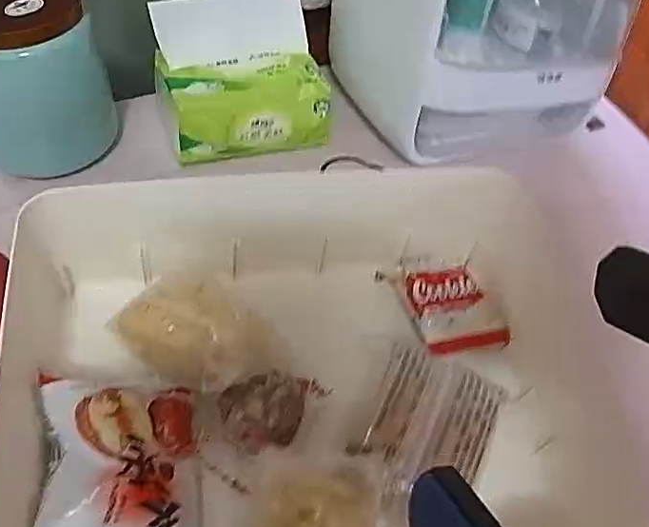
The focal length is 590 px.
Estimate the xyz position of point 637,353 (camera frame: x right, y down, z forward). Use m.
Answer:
(0.247, 0.061, 0.404)

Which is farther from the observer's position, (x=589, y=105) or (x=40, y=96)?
(x=589, y=105)

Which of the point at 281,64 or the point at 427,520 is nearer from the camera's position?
the point at 427,520

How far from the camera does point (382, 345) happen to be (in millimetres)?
366

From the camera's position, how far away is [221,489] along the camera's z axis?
28.3 centimetres

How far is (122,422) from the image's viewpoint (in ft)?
0.86

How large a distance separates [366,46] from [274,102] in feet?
0.30

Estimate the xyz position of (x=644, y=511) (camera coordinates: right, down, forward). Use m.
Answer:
(0.165, 0.111, 0.238)

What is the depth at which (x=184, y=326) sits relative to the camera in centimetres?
30.8

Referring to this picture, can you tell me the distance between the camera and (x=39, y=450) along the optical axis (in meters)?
0.25

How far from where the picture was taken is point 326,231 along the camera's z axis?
14.50 inches

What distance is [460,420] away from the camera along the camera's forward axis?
29.6 centimetres

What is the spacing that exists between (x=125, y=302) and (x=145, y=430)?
111 millimetres

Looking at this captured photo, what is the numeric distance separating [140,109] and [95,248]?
19.8cm

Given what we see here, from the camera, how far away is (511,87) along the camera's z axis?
1.391 feet

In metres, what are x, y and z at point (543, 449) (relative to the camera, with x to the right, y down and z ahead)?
(0.140, 0.107, 0.330)

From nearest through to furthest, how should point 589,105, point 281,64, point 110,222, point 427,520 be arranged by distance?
1. point 427,520
2. point 110,222
3. point 281,64
4. point 589,105

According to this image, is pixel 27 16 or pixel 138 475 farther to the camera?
pixel 27 16

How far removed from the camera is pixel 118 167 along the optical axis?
435mm

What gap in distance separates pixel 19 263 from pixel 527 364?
305 millimetres

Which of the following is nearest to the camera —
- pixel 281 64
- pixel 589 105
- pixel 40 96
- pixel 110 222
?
pixel 110 222

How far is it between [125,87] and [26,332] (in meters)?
0.33

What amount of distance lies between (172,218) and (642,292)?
27.1 centimetres
